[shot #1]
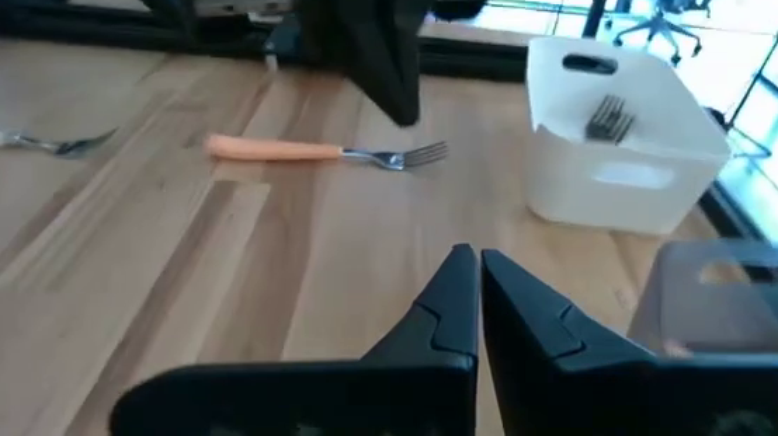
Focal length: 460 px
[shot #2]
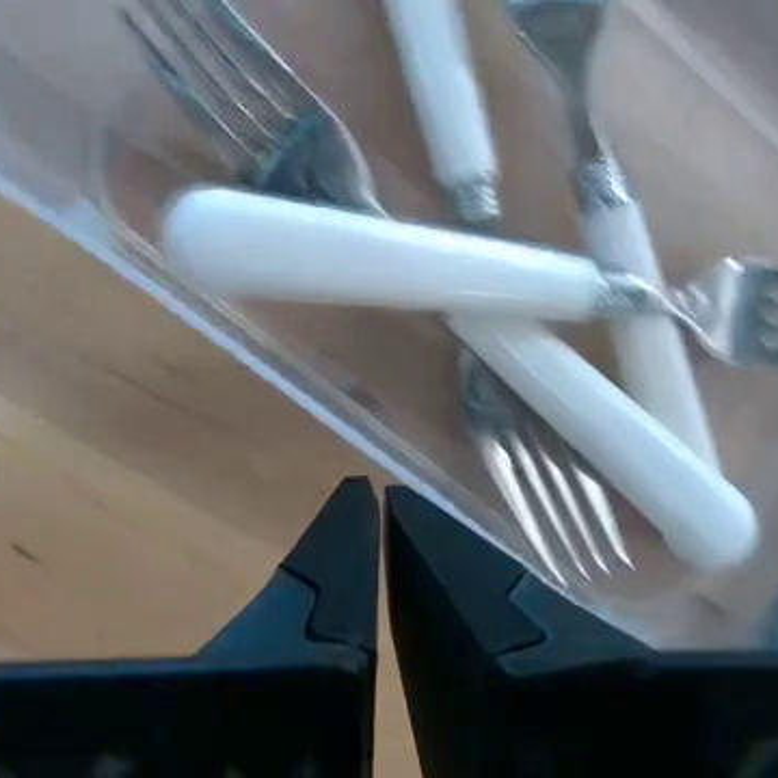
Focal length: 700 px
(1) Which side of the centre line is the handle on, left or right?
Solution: right
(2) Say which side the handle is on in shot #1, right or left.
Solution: left
